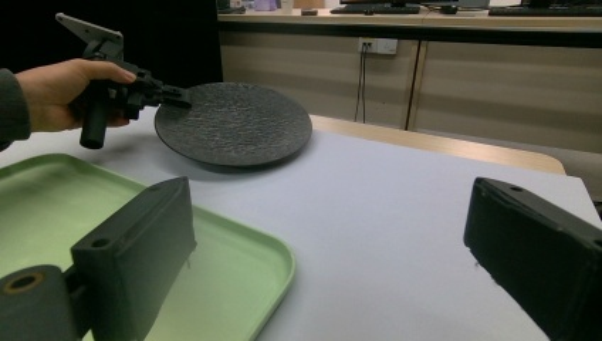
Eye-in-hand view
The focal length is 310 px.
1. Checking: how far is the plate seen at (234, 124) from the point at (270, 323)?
I get 31.1 cm.
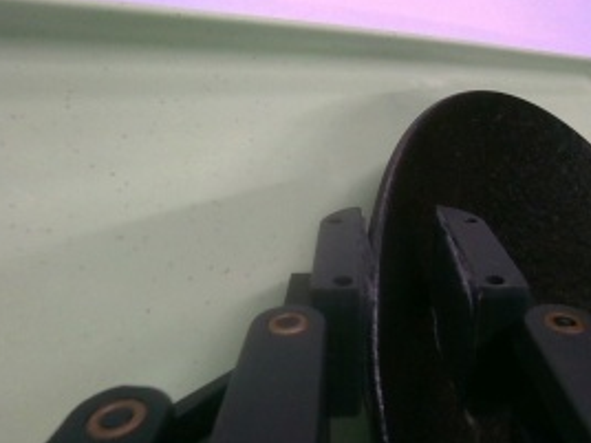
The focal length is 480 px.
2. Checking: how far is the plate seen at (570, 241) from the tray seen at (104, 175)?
I get 15.9 cm.
